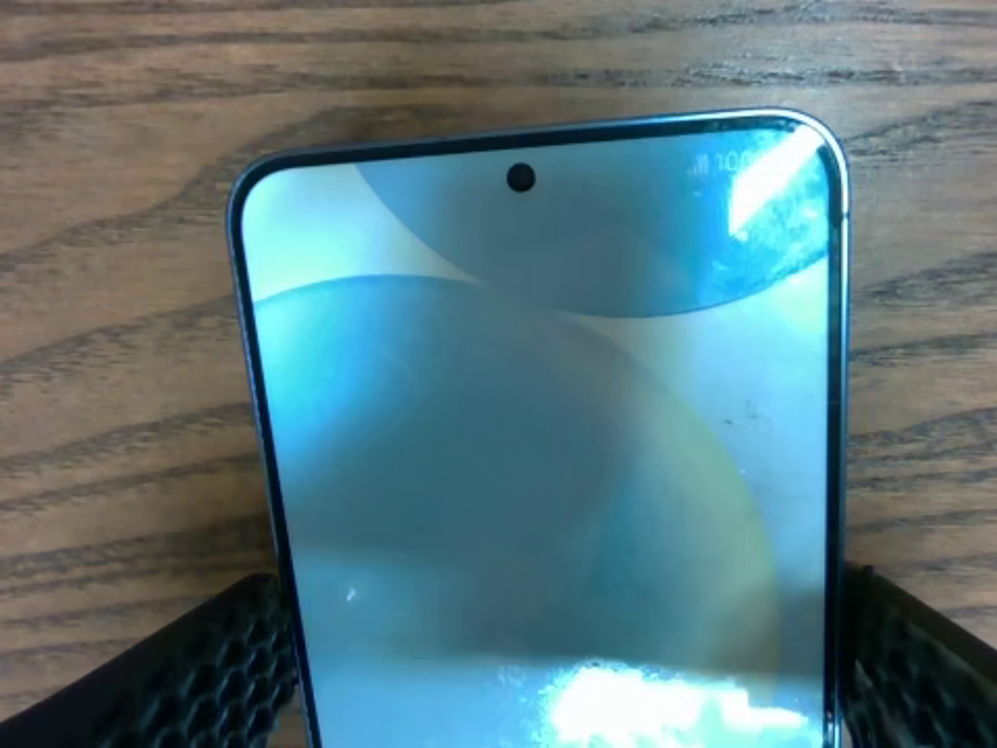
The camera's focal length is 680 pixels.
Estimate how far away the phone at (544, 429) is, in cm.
8.5
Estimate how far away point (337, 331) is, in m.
0.083
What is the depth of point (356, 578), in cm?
8.8
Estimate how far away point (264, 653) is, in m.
0.090
